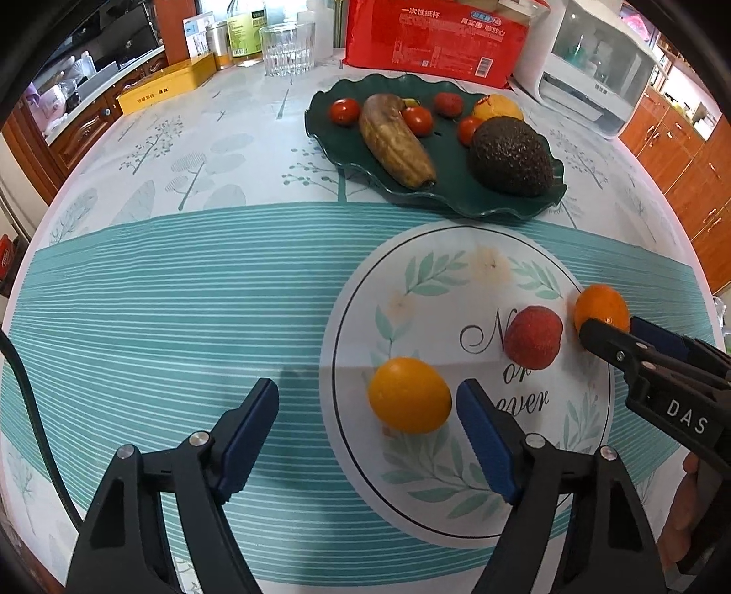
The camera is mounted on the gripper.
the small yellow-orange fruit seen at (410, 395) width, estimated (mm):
32
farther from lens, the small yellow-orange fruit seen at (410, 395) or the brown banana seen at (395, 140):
brown banana
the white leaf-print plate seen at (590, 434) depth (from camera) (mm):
124
